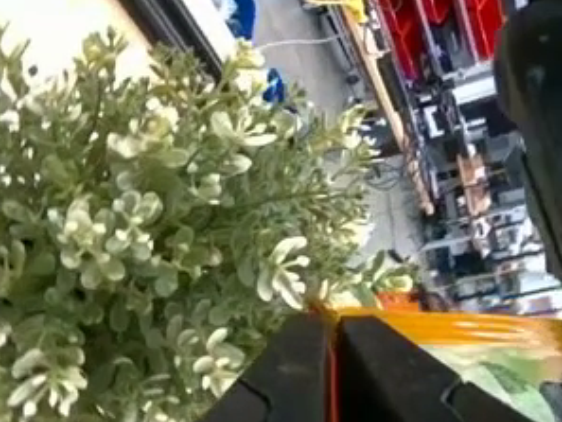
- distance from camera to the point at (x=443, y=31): 456 centimetres
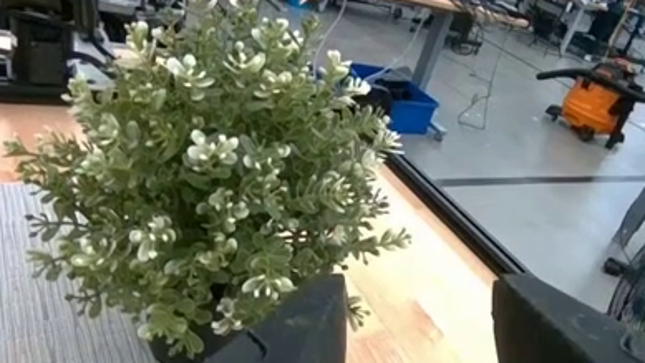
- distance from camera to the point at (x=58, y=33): 56 centimetres
